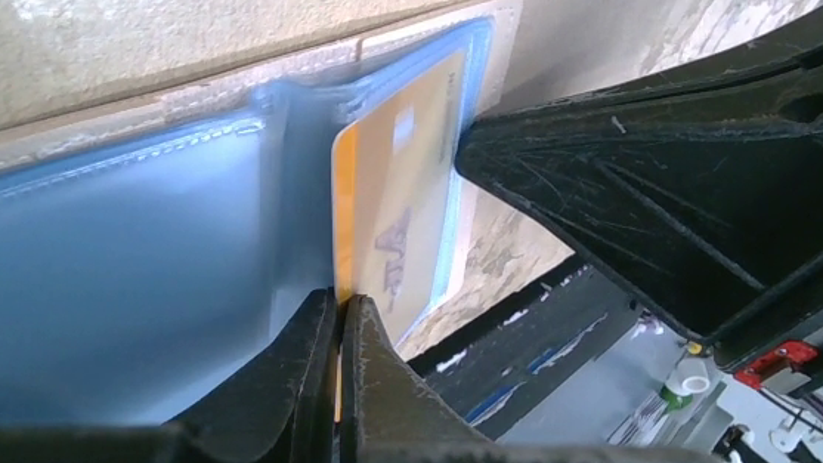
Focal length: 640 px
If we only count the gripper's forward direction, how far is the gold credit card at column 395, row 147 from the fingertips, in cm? 2.7 cm
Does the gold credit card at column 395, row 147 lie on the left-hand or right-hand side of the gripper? Right
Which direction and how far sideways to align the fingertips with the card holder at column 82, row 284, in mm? Left 44 mm
